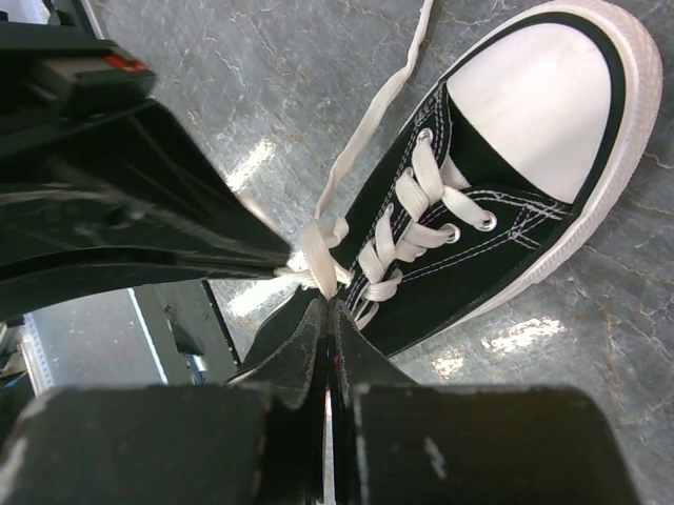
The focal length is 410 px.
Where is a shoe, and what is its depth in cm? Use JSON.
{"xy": [516, 155], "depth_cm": 14.9}
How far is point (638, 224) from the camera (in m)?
0.16
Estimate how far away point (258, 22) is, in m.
0.27
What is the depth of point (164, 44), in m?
0.34
